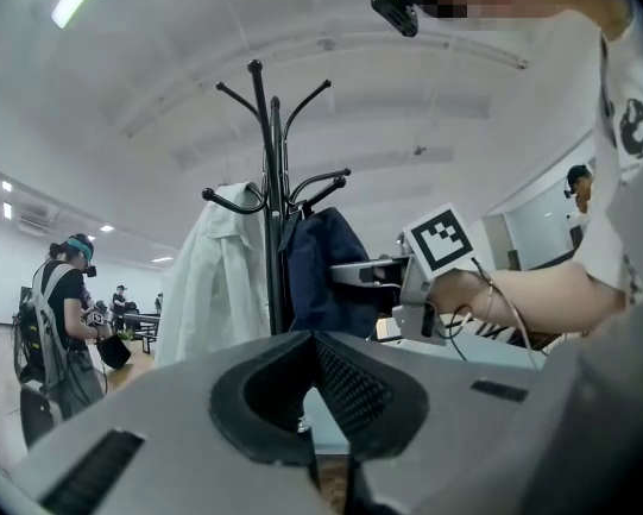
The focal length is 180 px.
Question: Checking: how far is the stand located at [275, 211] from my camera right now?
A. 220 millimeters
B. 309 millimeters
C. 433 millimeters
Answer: B

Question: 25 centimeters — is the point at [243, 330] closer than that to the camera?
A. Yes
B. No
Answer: B

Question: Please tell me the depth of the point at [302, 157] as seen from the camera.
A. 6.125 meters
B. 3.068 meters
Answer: B

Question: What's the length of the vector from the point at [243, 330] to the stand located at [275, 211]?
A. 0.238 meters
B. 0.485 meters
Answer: A

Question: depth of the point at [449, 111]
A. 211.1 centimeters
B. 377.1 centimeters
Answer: A

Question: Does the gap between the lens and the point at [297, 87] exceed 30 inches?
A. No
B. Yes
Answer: B

